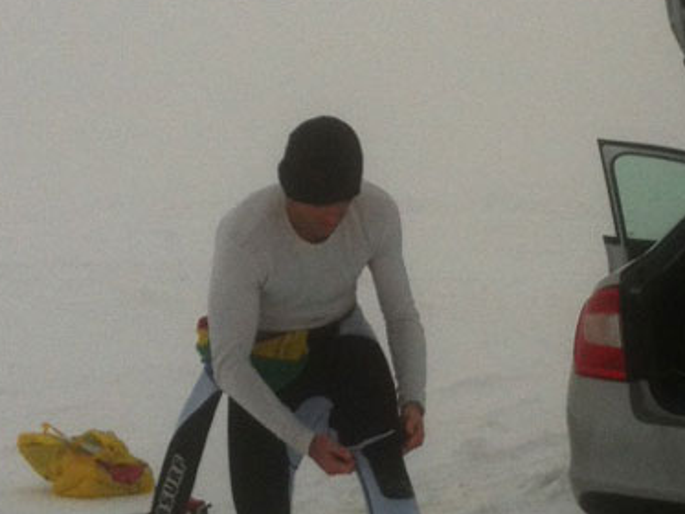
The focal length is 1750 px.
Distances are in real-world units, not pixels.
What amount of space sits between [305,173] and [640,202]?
2.22 meters

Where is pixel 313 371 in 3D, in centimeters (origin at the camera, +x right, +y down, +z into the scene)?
(-8, 33, 499)

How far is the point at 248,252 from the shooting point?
474 centimetres

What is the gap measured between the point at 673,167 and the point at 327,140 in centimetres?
227

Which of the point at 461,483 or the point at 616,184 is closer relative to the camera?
the point at 616,184

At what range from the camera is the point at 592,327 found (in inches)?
215

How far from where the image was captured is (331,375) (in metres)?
4.99

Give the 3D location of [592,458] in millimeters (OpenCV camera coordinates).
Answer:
(765, 618, 5329)

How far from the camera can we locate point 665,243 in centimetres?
568

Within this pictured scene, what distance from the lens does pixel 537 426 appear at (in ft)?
30.6

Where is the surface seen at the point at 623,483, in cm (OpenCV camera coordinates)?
(85, 69, 524)

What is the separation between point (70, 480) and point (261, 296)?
3484 millimetres

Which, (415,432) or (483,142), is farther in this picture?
(483,142)

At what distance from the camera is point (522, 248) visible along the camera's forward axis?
1989 cm

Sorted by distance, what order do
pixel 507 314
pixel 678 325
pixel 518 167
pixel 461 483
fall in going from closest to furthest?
pixel 678 325 → pixel 461 483 → pixel 507 314 → pixel 518 167

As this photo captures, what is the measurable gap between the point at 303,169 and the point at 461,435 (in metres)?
4.85

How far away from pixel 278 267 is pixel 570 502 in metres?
3.06

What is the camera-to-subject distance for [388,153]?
90.3ft

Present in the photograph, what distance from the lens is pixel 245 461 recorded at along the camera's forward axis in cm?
486

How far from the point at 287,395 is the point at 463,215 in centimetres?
1838

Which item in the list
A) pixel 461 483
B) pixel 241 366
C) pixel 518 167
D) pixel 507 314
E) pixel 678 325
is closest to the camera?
pixel 241 366

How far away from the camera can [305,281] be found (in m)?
4.88

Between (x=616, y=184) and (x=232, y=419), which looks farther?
(x=616, y=184)
